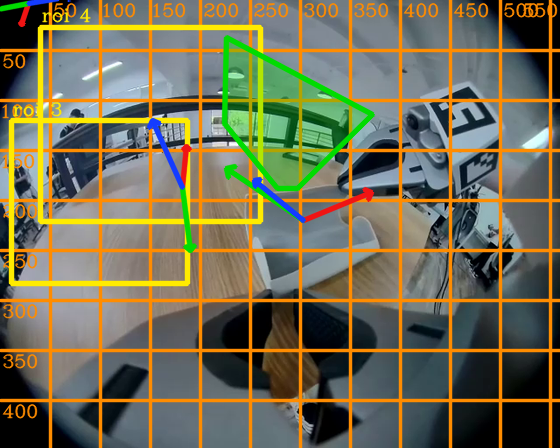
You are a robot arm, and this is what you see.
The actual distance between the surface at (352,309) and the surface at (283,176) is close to 32.5 centimeters.
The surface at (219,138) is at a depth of 65.4 centimeters.
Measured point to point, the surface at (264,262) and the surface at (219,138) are 82.7 centimeters apart.
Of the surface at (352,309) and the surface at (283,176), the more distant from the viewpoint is the surface at (283,176).
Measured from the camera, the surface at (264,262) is 12.9 centimeters away.
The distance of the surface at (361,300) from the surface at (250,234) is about 14.6 centimeters.
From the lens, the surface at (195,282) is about 10.6 centimeters away.
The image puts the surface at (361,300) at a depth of 11.7 centimeters.
